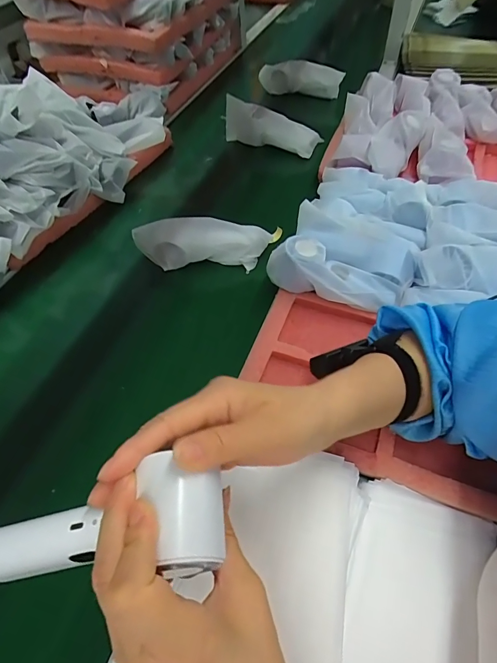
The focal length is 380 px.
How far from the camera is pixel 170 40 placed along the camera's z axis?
79.0 cm

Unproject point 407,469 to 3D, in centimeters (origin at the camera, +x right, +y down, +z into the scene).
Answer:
(15.3, 13.2, 36.4)

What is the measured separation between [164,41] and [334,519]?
0.899 meters

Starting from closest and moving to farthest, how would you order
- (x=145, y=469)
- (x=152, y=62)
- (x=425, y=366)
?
(x=145, y=469)
(x=425, y=366)
(x=152, y=62)

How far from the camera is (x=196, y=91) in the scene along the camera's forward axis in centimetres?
91.6

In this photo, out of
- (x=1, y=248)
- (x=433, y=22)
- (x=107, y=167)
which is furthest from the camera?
(x=433, y=22)

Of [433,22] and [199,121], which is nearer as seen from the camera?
[199,121]

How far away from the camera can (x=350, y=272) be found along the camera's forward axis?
483 mm

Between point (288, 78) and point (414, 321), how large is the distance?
78.3cm

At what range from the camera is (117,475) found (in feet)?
0.659

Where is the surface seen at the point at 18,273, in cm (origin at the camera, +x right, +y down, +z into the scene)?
(-35.9, -9.1, 59.0)

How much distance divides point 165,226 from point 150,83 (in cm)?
46.9

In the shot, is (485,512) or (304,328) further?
(304,328)

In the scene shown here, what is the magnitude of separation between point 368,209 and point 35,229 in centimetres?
49.3

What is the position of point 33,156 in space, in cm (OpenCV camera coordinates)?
(-31.3, -25.5, 55.1)

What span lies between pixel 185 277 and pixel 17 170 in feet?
0.944

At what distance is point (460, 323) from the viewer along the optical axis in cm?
33.6

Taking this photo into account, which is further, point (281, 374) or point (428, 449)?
point (281, 374)

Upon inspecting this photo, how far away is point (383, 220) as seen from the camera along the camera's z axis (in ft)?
1.738

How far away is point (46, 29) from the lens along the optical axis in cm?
79.7

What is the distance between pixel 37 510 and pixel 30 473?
68mm

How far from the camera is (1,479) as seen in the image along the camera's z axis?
65.5 cm

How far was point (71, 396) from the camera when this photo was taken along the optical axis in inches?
27.57
